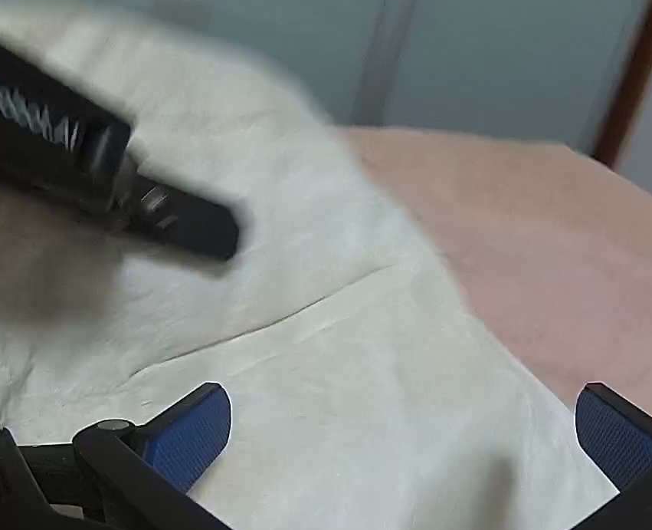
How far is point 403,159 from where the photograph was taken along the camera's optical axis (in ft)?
1.607

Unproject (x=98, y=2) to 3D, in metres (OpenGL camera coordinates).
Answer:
(-0.292, 0.319, -0.620)

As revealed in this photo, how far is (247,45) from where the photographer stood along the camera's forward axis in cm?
77.2

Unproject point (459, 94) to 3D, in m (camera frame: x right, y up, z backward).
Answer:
(0.256, 0.336, -1.072)

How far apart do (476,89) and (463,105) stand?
1.69 inches

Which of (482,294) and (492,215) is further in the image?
(492,215)

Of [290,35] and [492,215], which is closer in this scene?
[492,215]

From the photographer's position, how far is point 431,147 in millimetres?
543

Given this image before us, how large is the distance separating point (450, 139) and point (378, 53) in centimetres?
39.0

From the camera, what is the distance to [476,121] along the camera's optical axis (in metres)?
1.143

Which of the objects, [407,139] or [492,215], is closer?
[492,215]

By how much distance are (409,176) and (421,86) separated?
23.93 inches

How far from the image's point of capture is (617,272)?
0.424 metres

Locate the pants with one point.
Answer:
(333, 370)

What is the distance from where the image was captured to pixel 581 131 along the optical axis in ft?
4.536

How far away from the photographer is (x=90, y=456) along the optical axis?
0.082 m

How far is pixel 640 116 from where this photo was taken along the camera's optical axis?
1379 millimetres

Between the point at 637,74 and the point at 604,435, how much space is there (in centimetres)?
154.4
